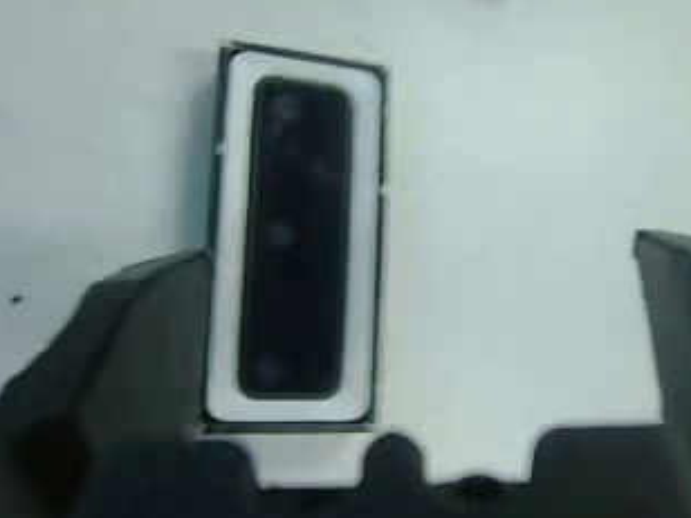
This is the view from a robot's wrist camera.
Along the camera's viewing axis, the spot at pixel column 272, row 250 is 18.1 cm out.
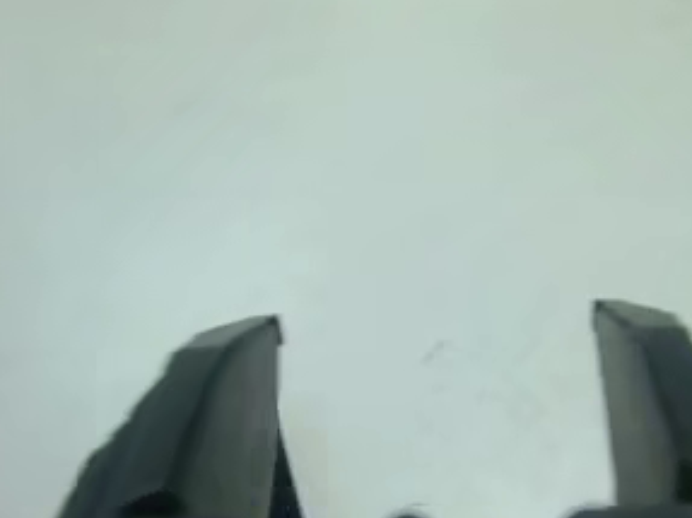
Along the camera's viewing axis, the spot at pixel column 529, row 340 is 27.5 cm out.
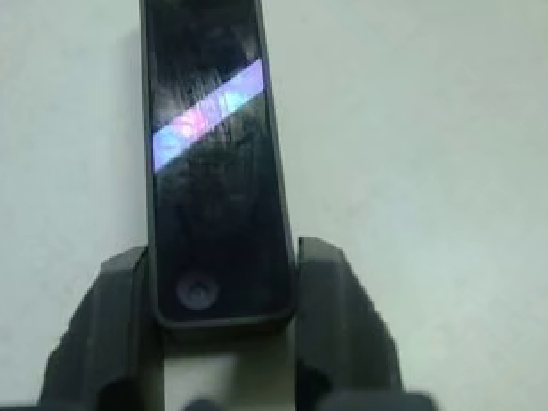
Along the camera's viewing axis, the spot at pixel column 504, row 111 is 14.0 cm out.
